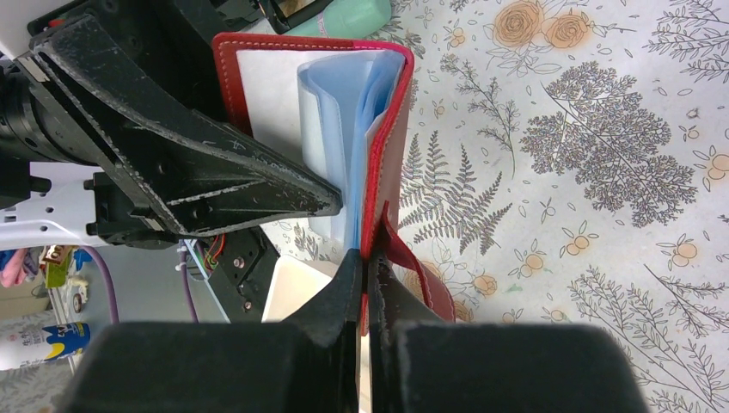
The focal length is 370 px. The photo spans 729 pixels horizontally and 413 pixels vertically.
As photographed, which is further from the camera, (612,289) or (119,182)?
(612,289)

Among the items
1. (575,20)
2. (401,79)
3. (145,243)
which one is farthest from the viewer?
(145,243)

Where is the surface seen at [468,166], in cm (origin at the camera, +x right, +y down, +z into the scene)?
(8.9, -3.9, 32.6)

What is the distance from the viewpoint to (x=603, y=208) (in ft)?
0.888

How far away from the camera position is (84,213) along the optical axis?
1.198 feet

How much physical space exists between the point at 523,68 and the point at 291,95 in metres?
0.235

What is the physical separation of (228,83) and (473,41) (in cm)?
25.5

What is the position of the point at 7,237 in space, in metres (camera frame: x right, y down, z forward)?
(-0.336, 0.024, 0.343)

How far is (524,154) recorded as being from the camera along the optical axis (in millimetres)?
302

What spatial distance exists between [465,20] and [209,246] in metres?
0.417

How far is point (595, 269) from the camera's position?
27.1cm

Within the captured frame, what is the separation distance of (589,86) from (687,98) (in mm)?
60

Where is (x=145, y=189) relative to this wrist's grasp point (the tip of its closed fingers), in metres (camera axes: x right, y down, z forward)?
(-0.098, -0.028, 0.015)

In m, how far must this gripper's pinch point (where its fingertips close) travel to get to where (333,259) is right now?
0.255

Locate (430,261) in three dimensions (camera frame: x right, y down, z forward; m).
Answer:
(0.057, 0.046, 0.341)

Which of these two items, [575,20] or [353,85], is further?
[575,20]

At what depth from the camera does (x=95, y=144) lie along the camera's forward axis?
0.152 meters

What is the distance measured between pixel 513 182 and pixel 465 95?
0.295 ft

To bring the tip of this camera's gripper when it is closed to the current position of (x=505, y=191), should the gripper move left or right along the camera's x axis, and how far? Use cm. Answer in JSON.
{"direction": "right", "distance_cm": 11.5}

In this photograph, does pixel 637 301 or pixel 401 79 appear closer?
pixel 401 79

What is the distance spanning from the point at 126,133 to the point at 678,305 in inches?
13.10

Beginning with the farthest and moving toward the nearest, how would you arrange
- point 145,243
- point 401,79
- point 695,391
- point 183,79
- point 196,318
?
point 196,318, point 145,243, point 695,391, point 183,79, point 401,79

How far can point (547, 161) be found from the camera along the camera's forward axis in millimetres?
293

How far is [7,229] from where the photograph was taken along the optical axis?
13.40 inches

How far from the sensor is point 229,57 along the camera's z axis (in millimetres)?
142

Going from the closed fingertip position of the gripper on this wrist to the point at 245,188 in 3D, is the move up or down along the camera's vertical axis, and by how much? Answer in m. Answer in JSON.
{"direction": "up", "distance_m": 0.028}

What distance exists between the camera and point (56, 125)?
171mm
